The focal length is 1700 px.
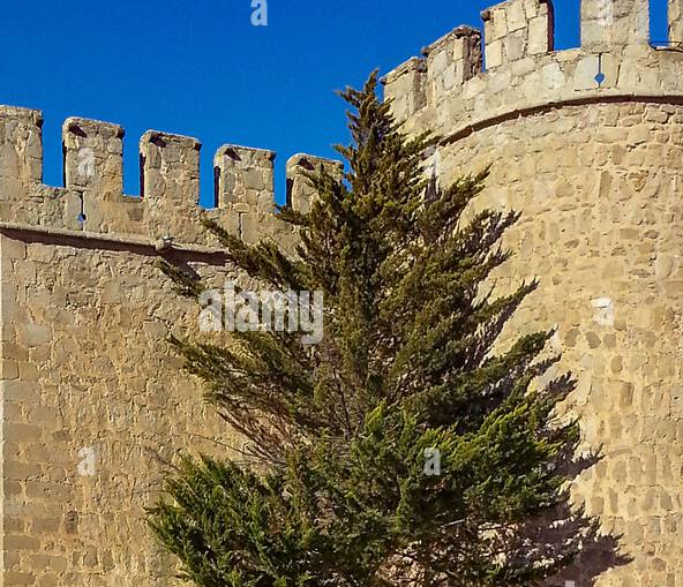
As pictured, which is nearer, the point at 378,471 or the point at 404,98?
the point at 378,471

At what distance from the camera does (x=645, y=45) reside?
1596cm

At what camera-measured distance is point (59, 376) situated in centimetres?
1568

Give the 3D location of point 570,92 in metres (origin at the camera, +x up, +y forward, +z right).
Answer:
(1.86, 16.01, 2.12)

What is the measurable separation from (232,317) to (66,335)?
1.82 m

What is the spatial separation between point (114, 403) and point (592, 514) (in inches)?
179

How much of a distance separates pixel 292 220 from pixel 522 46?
8.98 feet

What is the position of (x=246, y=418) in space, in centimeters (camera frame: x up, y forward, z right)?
(-123, 1675, -94)

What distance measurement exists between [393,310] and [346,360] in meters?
0.63

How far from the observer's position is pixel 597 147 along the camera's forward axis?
15.9m

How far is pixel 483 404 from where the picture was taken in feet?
51.6

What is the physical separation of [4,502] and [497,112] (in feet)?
19.4

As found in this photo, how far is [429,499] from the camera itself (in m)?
14.9

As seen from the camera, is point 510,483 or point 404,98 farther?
point 404,98

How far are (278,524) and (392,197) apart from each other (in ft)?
10.6

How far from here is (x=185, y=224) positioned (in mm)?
16788

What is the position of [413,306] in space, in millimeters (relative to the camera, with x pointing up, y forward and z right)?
(-118, 15707, 661)

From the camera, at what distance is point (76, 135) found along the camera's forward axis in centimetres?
1626

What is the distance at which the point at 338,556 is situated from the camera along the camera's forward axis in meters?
15.2

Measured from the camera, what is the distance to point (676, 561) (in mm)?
15250
